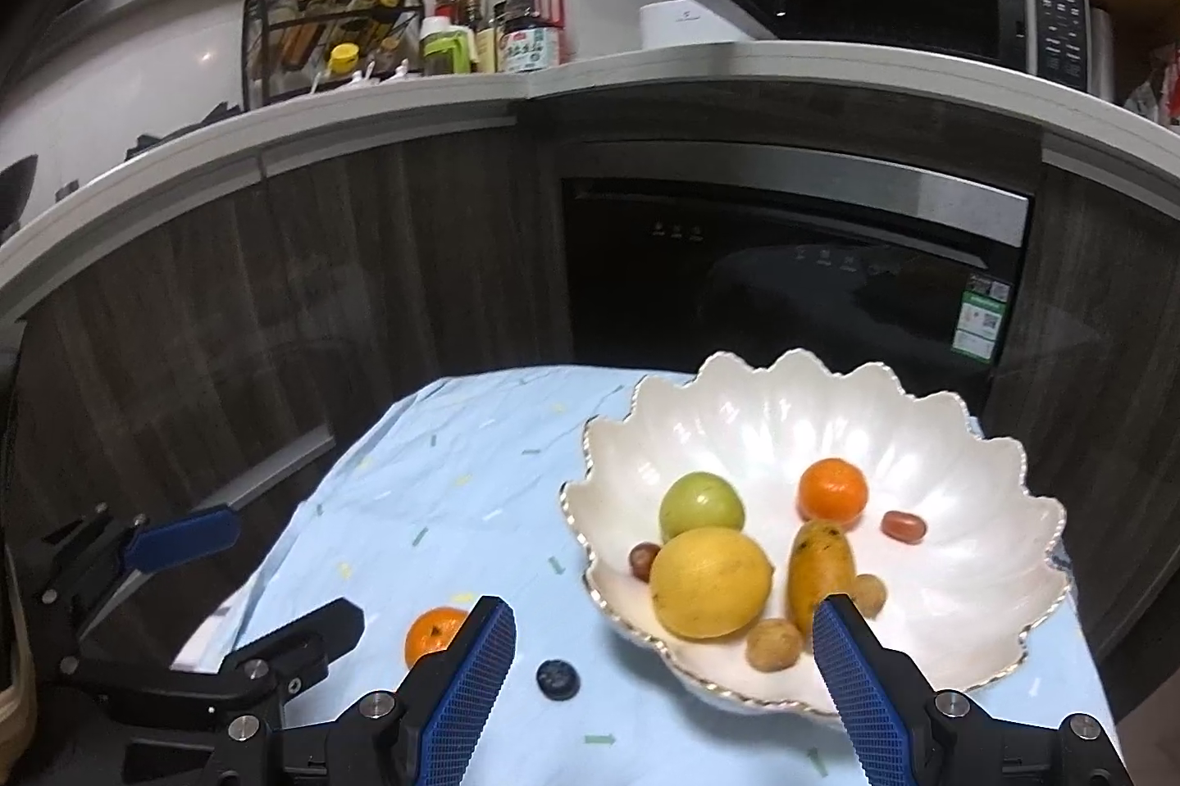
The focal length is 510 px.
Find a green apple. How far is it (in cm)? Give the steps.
Pixel: (701, 507)
Edge pixels: (658, 511), (739, 497)
Span in the image = √((739 − 658)² + (511 − 497)²) = 82 px
Physical span ≈ 4.5 cm
Distance = focal length × physical span ÷ span in the image = 510 × 4.5 ÷ 82 = 28.0 cm
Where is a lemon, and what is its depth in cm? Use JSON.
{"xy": [710, 583], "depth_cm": 22.1}
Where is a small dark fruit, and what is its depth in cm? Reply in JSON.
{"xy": [557, 678], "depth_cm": 22.7}
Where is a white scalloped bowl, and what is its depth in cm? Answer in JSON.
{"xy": [968, 467], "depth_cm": 29.8}
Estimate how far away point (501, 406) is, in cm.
43.5
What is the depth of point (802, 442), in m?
0.359
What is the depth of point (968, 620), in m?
0.232
